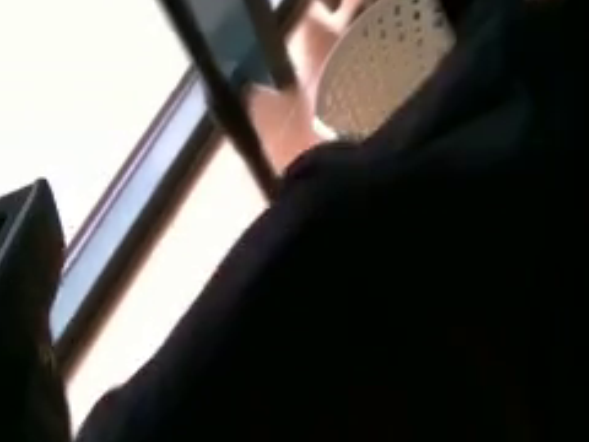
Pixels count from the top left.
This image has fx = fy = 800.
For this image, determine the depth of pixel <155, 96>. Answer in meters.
1.660 m

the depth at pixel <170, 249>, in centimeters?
156.7 cm

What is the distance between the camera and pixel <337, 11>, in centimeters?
169.8 cm

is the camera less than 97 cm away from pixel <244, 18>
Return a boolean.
False

